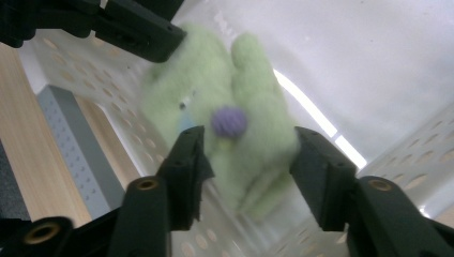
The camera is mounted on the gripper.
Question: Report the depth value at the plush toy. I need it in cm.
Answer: 10.2 cm

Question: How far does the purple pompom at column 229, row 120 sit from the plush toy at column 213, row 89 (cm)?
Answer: 1.8 cm

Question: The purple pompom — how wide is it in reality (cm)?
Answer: 1.5 cm

